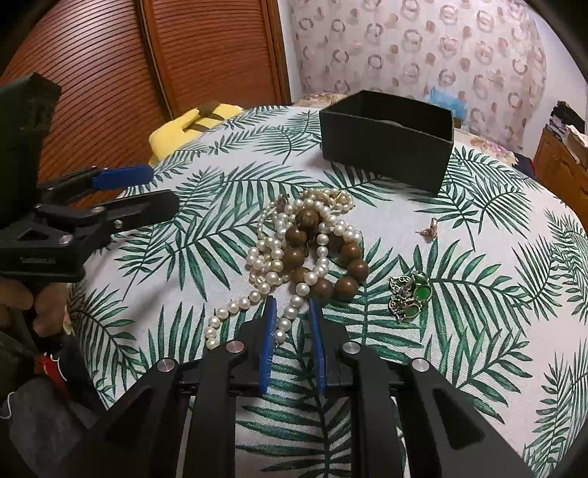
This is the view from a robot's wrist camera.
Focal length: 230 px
The image puts point (148, 379) at a depth of 6 cm.
In camera coordinates, point (400, 341) has a depth of 11 cm.
The z-distance from the camera to point (388, 64) is 131 cm.
Point (309, 434) lies at roughly 8 cm from the camera.
In this image, the depth of point (480, 233) is roughly 15 cm.
Between point (189, 282) and point (268, 406), the nearer to the camera turns out to be point (268, 406).
The distance from point (388, 64) to point (480, 233) is 204 cm.
